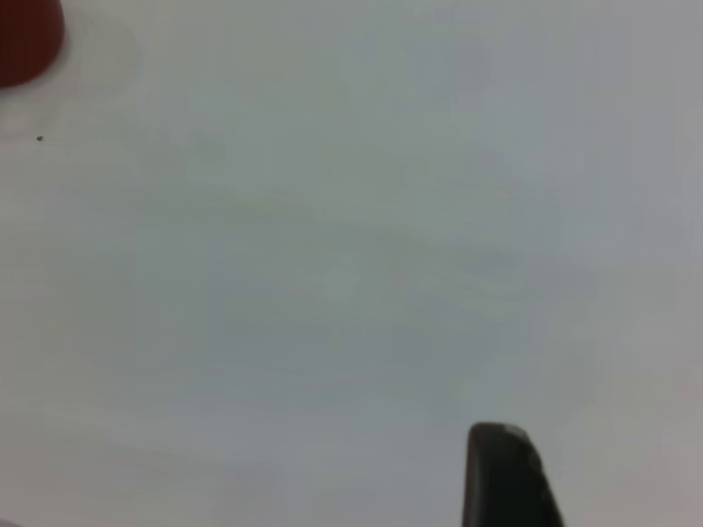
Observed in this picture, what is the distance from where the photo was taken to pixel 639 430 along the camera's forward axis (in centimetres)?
48.0

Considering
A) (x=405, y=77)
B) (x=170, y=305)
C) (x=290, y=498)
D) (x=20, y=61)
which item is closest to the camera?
(x=290, y=498)

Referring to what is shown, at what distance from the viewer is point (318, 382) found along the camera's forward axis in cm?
47.7

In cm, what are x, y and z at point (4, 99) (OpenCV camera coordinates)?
(-23.1, -11.0, 56.0)

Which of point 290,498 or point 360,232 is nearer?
point 290,498

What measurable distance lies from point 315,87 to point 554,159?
16.7 centimetres

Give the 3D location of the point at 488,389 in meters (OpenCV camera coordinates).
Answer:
(0.076, 0.071, 0.484)

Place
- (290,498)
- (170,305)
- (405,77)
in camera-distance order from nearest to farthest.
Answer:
(290,498)
(170,305)
(405,77)

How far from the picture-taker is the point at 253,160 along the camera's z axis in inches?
21.71

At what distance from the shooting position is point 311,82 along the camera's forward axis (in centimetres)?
59.0

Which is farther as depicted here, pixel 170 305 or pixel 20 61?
pixel 20 61

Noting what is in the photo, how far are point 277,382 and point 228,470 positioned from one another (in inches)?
2.16

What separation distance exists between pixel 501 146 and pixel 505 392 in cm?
17.5

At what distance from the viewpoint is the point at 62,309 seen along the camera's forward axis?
487 millimetres

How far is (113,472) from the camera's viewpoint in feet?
1.449

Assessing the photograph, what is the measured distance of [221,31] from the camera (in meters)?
0.607

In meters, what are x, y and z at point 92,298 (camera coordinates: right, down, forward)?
(-0.151, 0.021, 0.492)

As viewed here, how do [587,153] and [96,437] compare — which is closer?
[96,437]

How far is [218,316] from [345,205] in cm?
11.0

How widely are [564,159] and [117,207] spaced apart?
11.47 inches

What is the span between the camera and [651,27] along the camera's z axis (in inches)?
25.30

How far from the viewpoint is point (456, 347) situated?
495mm

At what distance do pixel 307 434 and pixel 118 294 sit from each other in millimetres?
138
